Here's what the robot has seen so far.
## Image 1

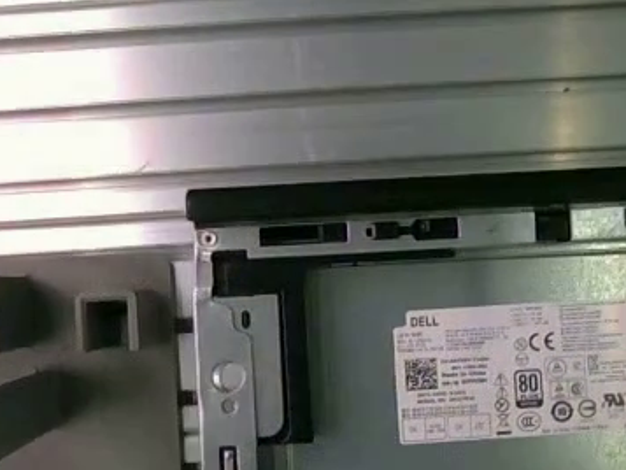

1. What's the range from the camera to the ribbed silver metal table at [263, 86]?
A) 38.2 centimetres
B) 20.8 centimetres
A) 38.2 centimetres
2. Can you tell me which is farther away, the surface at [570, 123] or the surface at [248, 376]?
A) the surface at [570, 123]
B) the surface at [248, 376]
A) the surface at [570, 123]
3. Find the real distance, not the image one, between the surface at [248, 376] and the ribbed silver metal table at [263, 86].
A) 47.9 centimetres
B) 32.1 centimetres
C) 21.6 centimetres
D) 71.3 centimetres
C) 21.6 centimetres
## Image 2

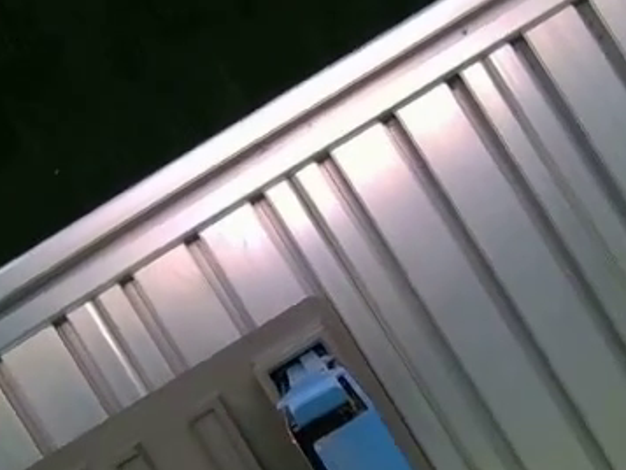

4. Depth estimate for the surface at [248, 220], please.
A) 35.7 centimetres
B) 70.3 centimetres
A) 35.7 centimetres
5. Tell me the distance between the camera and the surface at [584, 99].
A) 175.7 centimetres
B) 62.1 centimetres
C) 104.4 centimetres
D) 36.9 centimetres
D) 36.9 centimetres
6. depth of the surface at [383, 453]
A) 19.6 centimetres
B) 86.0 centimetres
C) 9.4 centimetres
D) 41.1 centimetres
A) 19.6 centimetres
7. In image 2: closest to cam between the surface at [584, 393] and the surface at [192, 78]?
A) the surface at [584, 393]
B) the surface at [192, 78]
A) the surface at [584, 393]
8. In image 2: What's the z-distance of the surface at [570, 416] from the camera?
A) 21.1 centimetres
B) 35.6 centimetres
B) 35.6 centimetres
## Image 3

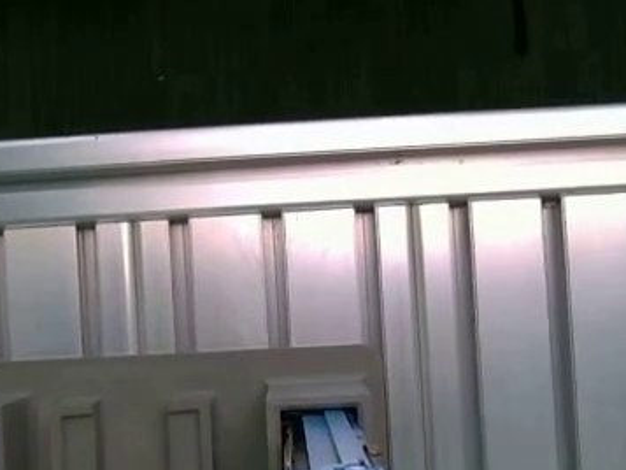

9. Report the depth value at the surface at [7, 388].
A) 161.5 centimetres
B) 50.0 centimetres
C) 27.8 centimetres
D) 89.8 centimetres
C) 27.8 centimetres
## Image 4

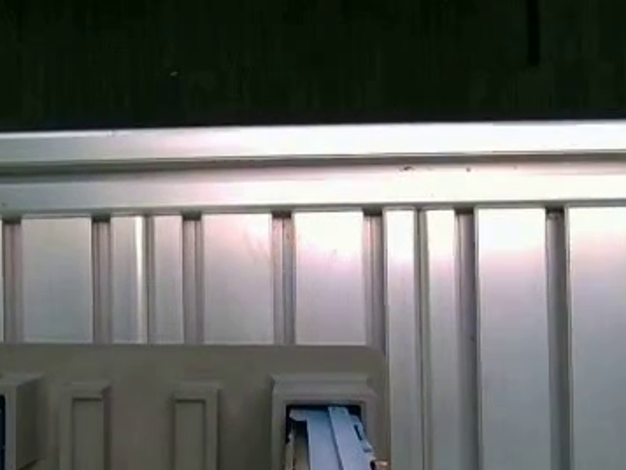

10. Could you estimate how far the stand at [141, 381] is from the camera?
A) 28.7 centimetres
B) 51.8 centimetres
A) 28.7 centimetres
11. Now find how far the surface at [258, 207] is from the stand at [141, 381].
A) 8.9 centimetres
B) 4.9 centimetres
A) 8.9 centimetres
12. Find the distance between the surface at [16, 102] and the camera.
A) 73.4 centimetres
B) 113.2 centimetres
B) 113.2 centimetres
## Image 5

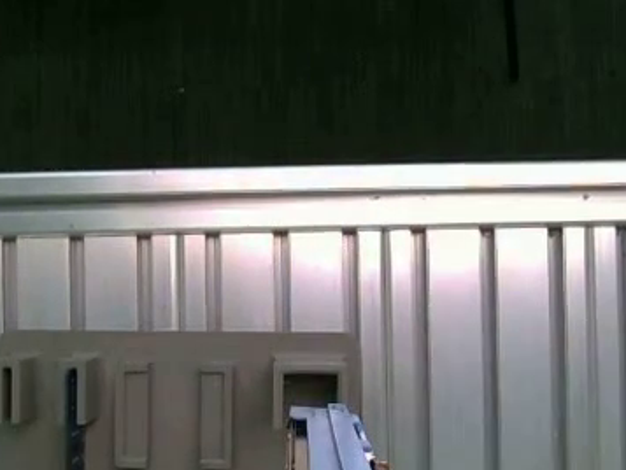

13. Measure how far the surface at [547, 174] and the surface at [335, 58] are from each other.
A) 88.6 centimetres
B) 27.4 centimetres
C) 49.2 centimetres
A) 88.6 centimetres
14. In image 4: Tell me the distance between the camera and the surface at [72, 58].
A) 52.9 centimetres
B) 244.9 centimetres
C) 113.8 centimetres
C) 113.8 centimetres
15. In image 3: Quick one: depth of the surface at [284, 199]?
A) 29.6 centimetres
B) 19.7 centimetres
A) 29.6 centimetres
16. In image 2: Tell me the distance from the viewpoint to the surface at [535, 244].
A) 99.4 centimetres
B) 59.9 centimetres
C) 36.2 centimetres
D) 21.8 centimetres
C) 36.2 centimetres
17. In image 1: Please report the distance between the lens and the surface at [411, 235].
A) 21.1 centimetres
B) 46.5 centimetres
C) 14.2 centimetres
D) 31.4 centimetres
A) 21.1 centimetres
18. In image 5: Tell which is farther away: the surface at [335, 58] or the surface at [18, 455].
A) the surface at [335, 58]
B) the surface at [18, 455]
A) the surface at [335, 58]
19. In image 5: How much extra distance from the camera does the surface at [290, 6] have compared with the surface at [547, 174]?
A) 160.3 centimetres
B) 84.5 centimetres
B) 84.5 centimetres
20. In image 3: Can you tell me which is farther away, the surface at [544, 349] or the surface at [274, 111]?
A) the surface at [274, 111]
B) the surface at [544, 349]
A) the surface at [274, 111]
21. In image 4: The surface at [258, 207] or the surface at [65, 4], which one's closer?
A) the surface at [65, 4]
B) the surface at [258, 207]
B) the surface at [258, 207]
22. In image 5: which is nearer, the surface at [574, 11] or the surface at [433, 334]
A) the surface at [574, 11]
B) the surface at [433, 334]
B) the surface at [433, 334]
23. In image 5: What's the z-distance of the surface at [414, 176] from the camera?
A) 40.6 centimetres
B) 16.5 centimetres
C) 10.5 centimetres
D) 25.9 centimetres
A) 40.6 centimetres
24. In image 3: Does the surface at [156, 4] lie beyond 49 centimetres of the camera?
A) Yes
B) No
A) Yes
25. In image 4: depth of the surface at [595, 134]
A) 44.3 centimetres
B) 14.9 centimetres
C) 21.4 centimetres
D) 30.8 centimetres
D) 30.8 centimetres
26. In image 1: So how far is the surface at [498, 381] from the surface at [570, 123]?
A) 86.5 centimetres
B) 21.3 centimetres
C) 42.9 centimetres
B) 21.3 centimetres
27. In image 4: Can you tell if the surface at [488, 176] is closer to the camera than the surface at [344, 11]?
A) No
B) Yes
B) Yes
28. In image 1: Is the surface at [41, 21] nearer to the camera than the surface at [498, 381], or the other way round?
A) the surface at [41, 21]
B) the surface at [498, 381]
B) the surface at [498, 381]
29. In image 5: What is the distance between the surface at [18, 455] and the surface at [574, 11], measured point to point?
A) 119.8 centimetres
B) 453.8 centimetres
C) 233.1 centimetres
A) 119.8 centimetres
